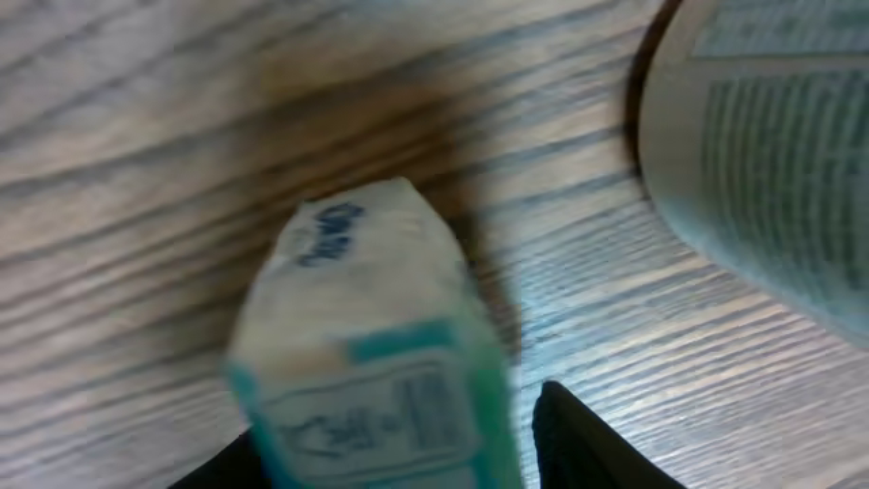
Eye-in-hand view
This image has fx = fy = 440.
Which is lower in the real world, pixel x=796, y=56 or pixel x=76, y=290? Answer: pixel x=76, y=290
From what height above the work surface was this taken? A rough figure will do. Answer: 8cm
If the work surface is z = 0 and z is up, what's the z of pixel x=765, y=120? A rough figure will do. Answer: 3cm
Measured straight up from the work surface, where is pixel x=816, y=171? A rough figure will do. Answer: 4cm
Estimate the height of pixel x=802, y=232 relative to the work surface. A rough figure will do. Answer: 4cm
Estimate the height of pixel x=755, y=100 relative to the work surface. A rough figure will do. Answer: 3cm
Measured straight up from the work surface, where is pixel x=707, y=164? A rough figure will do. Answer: 2cm
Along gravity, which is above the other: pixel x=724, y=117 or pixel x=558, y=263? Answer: pixel x=724, y=117
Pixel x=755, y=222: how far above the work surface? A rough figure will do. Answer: 3cm
